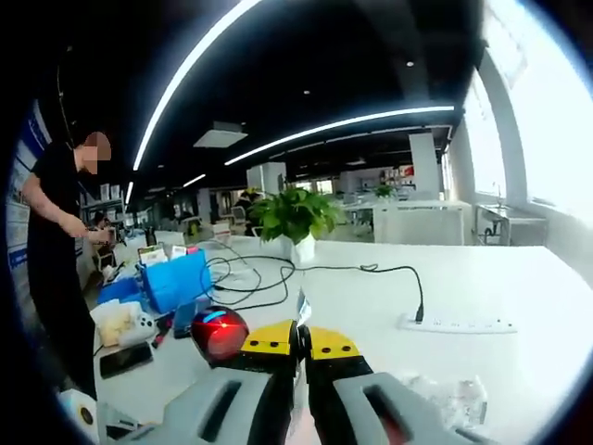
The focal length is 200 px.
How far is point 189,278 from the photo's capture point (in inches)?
20.15

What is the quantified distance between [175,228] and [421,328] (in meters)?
6.35

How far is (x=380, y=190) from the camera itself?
3703 mm

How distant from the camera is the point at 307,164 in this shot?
5.55 metres

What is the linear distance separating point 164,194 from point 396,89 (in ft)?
21.69

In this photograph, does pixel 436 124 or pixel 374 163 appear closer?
pixel 436 124

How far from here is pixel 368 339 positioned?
1.054ft

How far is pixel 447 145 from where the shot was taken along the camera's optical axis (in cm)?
426.4

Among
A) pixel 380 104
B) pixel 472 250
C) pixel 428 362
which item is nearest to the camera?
pixel 428 362

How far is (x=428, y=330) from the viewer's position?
29.8 cm

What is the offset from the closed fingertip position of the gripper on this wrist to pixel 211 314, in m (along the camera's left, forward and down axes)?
(0.141, 0.097, 0.060)

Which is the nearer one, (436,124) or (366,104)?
(366,104)

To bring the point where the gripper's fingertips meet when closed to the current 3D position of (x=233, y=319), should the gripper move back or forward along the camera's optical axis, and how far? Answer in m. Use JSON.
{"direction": "forward", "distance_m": 0.110}

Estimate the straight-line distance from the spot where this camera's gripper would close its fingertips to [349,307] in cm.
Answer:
36.0

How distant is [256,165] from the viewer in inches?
218.74

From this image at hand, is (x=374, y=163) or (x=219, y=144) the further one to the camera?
(x=374, y=163)

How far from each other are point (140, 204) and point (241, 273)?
251.65 inches

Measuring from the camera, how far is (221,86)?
2.04 m

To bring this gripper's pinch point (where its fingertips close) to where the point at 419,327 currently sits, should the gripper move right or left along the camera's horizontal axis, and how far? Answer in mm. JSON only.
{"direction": "right", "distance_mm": 215}

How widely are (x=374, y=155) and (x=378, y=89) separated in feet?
9.22

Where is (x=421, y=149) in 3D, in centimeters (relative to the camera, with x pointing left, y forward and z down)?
(-302.1, 430.0, -211.2)

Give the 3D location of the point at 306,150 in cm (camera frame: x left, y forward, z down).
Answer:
(4.2, 534.4, -225.2)

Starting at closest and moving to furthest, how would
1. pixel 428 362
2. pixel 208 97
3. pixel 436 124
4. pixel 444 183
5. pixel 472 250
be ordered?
pixel 428 362 < pixel 472 250 < pixel 208 97 < pixel 436 124 < pixel 444 183

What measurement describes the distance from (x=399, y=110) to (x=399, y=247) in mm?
3360

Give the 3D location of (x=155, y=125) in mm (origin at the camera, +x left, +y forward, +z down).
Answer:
(2500, 2144, -1694)

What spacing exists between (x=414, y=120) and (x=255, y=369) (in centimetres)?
512.2

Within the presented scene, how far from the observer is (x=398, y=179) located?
16.473ft
